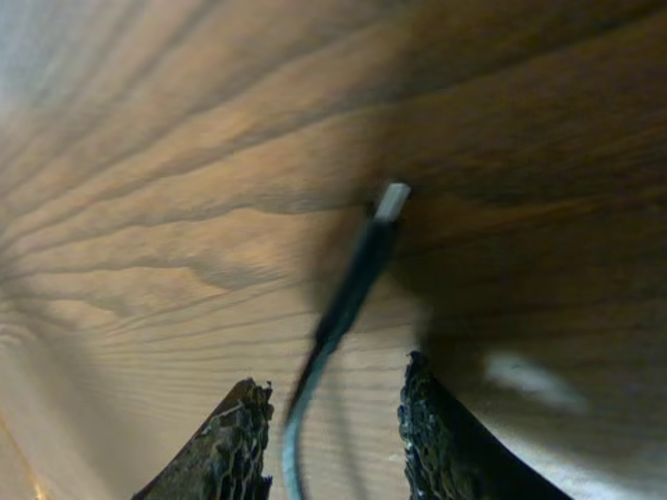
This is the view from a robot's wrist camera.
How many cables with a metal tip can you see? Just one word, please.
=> One
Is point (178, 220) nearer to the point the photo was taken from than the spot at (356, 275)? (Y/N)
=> N
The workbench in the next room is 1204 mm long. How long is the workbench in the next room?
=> 1204 mm
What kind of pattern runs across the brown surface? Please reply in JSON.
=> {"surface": "brown", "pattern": "wavy wood grain with darker lines"}
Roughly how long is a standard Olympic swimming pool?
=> An Olympic swimming pool is 50 metres long.
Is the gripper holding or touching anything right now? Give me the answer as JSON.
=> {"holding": null, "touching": null}
